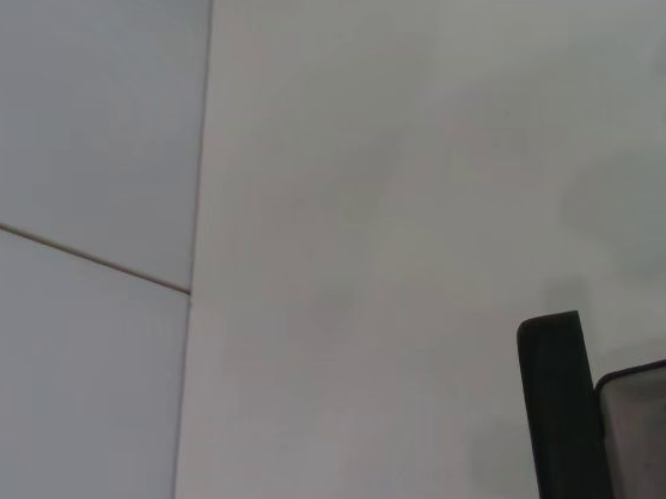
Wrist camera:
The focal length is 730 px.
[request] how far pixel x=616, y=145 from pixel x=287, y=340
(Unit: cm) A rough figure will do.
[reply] 20 cm
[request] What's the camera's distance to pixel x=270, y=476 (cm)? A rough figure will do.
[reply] 38 cm
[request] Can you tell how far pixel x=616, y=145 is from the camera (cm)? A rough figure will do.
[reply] 31 cm
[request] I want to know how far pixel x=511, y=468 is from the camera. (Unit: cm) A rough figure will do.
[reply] 29 cm
